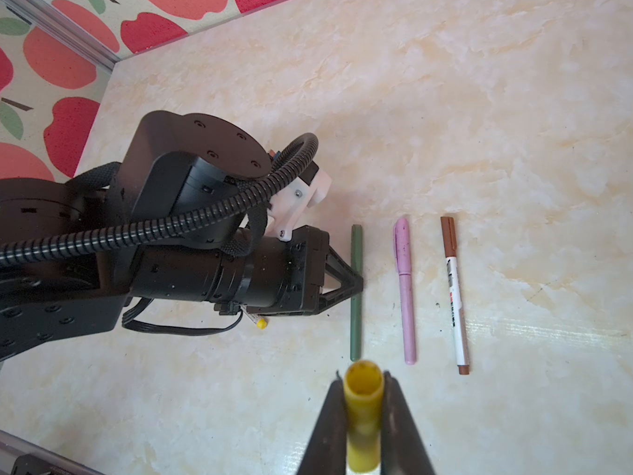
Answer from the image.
Seen from the camera, the brown pen located at [454, 289] lies at a depth of 11.4 inches.
The point at [286, 301] is at a depth of 10.5 inches.
Judging by eye, the pink pen located at [405, 289] is 12.3 inches from the camera.
Measured in 3D, the distance from the brown pen located at [454, 289] to the pink pen located at [405, 289] is 1.9 inches.
The point at [240, 428] lies at roughly 15.1 inches from the camera.
The direct distance between the yellow cap located at [363, 415] and the tabletop located at [589, 143] works out to 13.1 inches.
